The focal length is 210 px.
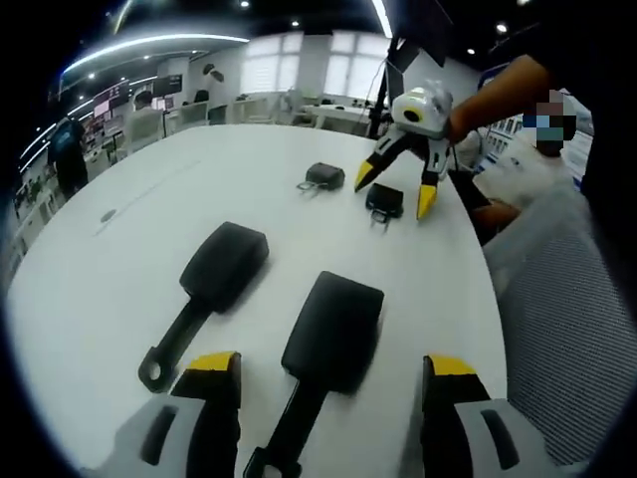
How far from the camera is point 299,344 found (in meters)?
0.123

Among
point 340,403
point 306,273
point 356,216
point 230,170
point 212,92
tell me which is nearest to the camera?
point 340,403

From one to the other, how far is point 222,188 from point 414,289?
31.3cm

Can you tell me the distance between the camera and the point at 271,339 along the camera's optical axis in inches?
5.84

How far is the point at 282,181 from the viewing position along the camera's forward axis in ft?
1.090

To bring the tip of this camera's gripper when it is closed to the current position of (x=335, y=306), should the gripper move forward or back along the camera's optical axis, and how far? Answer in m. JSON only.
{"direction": "forward", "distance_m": 0.027}

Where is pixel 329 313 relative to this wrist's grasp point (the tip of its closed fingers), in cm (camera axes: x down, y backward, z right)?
(-2.2, -2.3, -0.2)

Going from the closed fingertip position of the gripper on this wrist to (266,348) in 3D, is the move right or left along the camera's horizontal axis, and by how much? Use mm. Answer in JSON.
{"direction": "left", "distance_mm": 49}

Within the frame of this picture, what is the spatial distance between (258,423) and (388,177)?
0.445m

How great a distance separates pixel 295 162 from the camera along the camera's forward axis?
0.406 metres

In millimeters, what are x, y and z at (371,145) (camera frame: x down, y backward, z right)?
(-357, -600, 142)

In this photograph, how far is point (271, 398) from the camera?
11.6cm

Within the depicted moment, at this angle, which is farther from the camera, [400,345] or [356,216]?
[356,216]

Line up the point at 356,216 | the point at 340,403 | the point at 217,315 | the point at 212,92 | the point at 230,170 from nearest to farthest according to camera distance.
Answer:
the point at 340,403
the point at 217,315
the point at 356,216
the point at 230,170
the point at 212,92

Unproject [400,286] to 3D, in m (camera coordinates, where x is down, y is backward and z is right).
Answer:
(0.028, -0.201, 0.073)

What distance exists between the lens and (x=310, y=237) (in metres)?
0.237

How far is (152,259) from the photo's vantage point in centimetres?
18.2

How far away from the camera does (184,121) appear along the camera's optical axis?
7.341 ft

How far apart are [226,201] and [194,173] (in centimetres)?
16.7

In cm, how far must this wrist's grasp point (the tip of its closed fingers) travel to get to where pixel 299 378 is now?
3.3

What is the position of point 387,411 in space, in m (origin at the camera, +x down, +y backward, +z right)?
(0.108, -0.116, 0.042)

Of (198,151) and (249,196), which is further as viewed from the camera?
(198,151)

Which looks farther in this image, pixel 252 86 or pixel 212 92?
pixel 252 86

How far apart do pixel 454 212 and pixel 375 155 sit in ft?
0.607

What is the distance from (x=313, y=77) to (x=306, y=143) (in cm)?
424.8

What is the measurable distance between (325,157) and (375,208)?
248 mm

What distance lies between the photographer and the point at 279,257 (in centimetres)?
21.0
